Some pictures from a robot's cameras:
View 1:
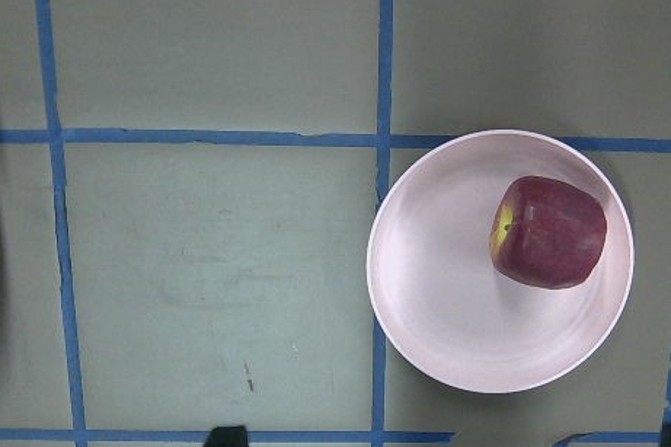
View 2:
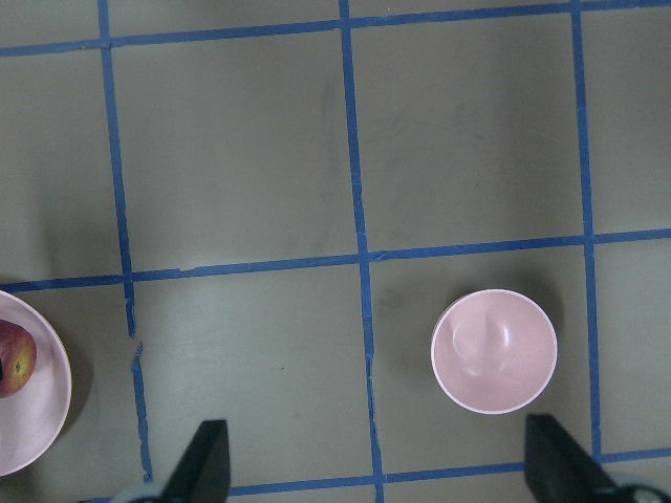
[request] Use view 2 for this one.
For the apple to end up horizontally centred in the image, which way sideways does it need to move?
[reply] Right
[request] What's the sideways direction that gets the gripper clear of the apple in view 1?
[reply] Left
